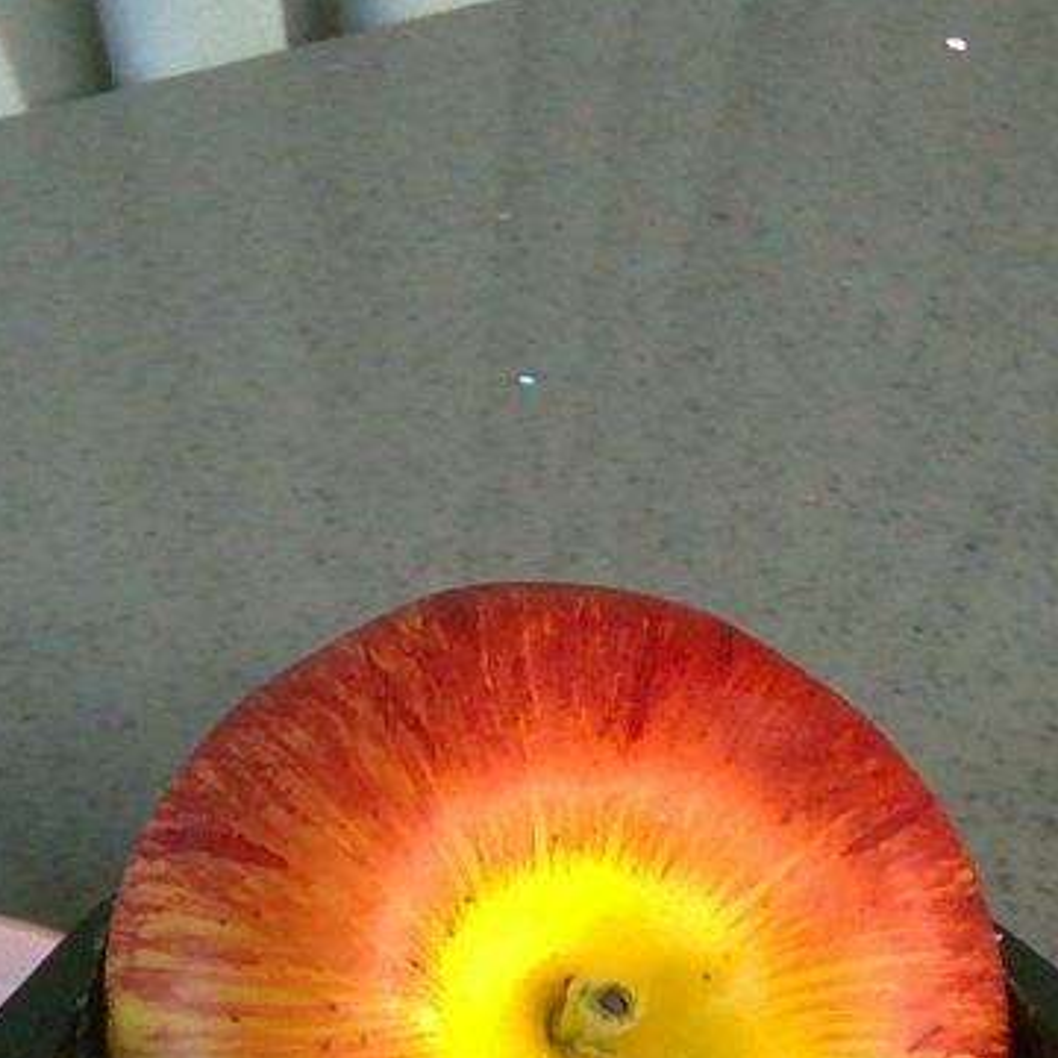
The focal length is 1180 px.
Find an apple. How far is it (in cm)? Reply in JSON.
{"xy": [559, 980], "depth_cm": 7.8}
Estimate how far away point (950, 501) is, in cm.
34.8
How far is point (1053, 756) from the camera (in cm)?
30.2
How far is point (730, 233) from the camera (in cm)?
42.0
